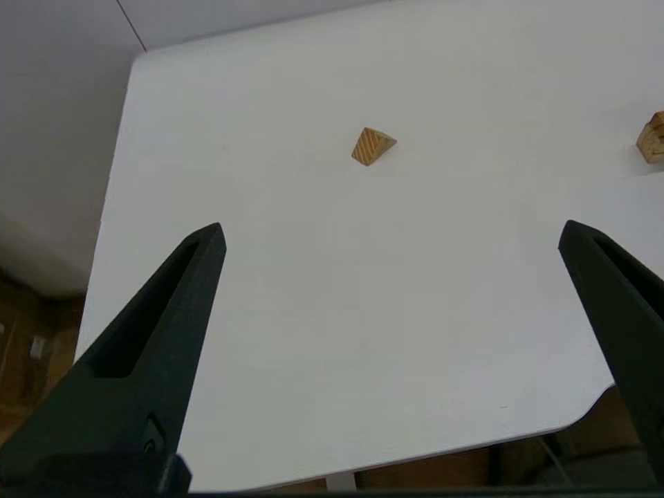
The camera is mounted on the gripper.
farther object (pixel (525,164) | pixel (54,88))	pixel (54,88)
distance from camera to pixel (297,454)	33.0 centimetres
pixel (68,227) range from camera	98.0 centimetres
estimated depth of pixel (436,457)	31.5 centimetres
real distance pixel (541,144) to pixel (141,223)	42.4 centimetres
camera range to pixel (541,144)	44.8 centimetres
